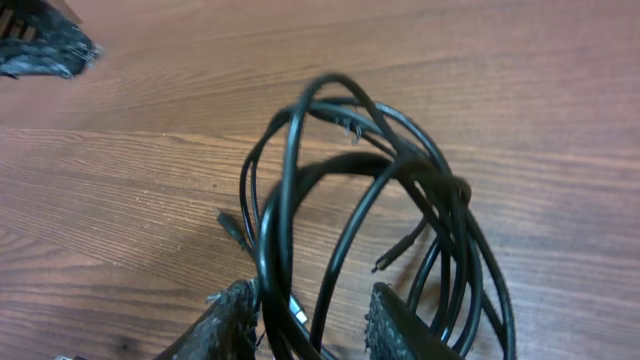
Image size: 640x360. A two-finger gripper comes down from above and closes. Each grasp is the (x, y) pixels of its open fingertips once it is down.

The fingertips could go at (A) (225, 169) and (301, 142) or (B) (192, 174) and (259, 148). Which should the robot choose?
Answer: A

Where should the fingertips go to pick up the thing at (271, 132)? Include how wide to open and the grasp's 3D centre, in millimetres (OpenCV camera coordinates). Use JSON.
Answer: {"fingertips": [[227, 184], [294, 135]], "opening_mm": 80, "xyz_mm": [-54, -18, 316]}

